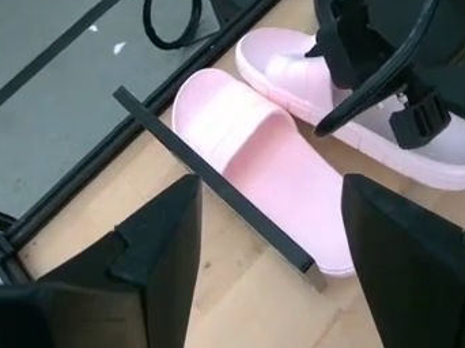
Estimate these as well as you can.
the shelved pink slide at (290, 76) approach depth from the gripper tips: 314 mm
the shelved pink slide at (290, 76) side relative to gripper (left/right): right
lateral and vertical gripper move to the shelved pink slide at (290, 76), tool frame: 39 mm right and 48 mm down
